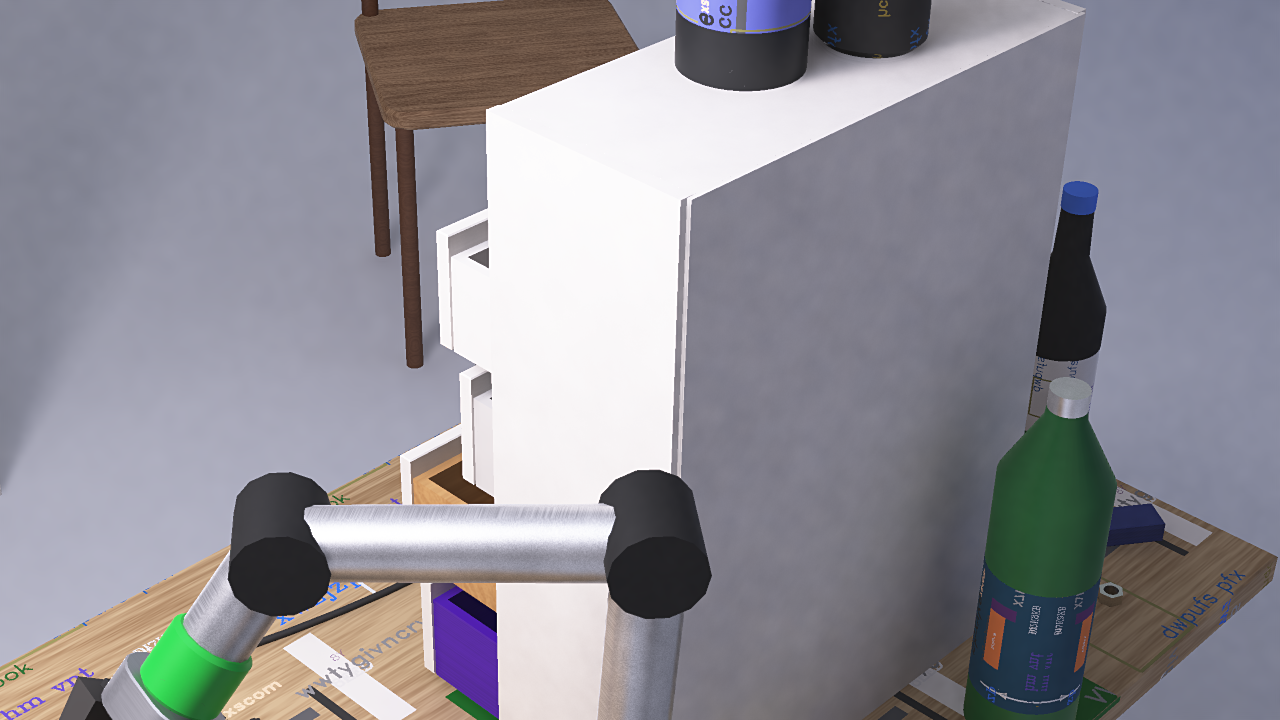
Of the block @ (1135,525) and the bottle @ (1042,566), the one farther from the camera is the block.
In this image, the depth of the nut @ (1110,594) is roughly 5.8 ft.
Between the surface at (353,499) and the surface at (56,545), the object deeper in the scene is the surface at (56,545).
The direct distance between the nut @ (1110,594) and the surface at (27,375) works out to 6.8 ft.
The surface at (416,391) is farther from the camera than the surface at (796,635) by 5.9 ft.
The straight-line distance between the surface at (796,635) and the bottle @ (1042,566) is 0.6 ft.
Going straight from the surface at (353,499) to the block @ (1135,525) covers 2.3 ft.
